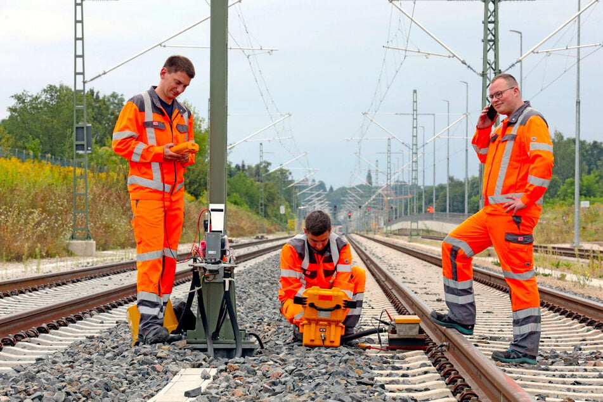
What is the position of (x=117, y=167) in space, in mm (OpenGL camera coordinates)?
(-7367, 1359, -26719)

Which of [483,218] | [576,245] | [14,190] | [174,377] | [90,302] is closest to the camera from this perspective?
[174,377]

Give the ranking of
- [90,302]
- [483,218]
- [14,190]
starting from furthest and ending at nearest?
[14,190], [90,302], [483,218]

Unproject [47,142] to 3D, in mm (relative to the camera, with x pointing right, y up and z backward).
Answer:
(-27809, 6361, -73125)

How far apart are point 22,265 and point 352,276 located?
10.8m

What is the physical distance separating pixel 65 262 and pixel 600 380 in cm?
1396

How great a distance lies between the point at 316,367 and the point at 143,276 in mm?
1717

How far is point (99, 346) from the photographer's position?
554 cm

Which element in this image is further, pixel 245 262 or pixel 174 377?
pixel 245 262

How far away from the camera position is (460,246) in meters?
5.38

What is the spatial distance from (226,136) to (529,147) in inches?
93.9

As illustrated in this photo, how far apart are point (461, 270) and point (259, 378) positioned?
197 centimetres

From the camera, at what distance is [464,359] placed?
4664mm

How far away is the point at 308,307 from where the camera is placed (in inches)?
208

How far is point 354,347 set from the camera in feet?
18.5

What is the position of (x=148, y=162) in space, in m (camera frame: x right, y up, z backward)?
(-1.26, 0.32, -5.48)

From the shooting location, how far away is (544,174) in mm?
4715

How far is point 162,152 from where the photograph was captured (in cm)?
545

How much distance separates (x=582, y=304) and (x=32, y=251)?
42.9 ft

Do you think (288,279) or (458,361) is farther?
(288,279)

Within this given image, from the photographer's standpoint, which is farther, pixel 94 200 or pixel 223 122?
pixel 94 200

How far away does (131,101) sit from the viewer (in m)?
5.57

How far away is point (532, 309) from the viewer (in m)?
4.94
